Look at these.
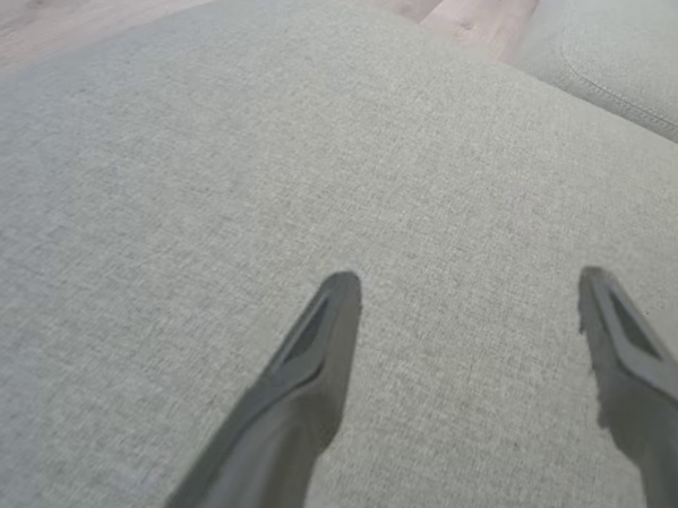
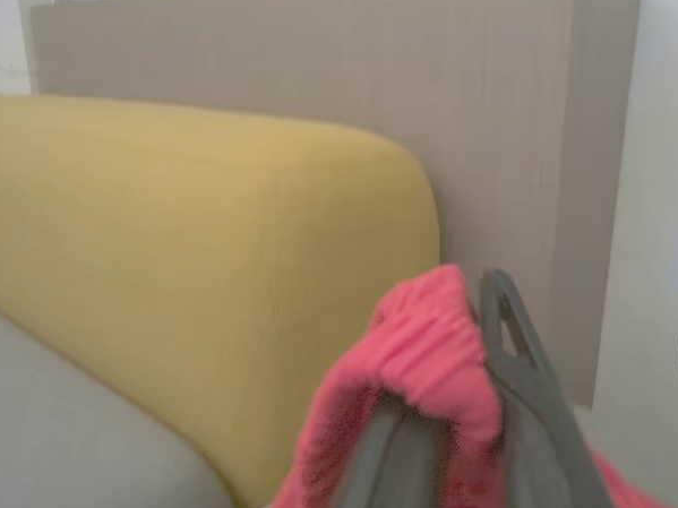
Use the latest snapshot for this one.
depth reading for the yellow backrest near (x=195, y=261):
66 centimetres
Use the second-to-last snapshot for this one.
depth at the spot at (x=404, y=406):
18 centimetres
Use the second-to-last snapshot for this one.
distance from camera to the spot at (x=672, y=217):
29 centimetres
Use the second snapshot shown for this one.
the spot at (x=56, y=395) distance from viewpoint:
77 centimetres
